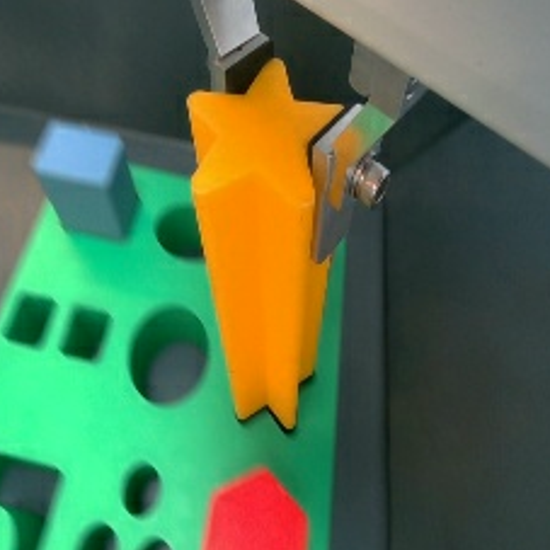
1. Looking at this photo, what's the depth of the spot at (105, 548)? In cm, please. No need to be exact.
23
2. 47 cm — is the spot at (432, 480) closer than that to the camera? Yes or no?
Yes.
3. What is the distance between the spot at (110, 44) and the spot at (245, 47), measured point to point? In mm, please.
261
